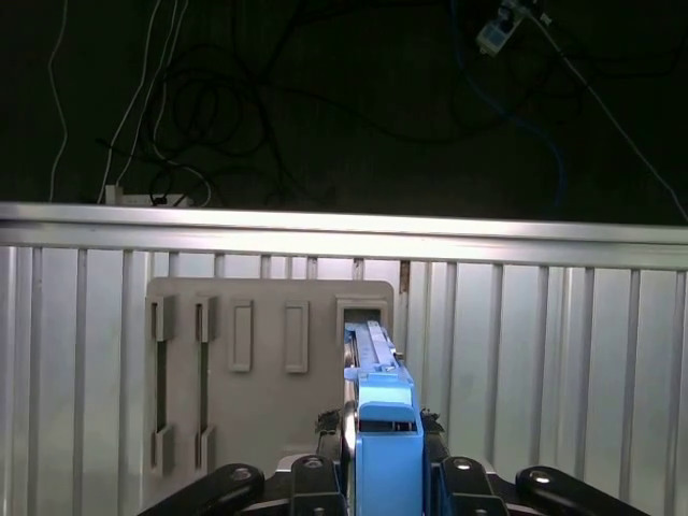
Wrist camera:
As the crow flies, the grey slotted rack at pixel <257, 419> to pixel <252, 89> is 106.3 cm.
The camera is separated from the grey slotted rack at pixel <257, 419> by 35.8 cm.
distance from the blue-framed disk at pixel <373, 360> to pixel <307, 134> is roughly 111.0 cm
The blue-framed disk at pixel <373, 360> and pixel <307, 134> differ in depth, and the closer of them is the blue-framed disk at pixel <373, 360>.
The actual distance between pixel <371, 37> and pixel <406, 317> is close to 106.2 cm.
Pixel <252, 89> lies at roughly 119.9 cm from the camera.
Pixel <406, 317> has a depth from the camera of 36.8 cm.
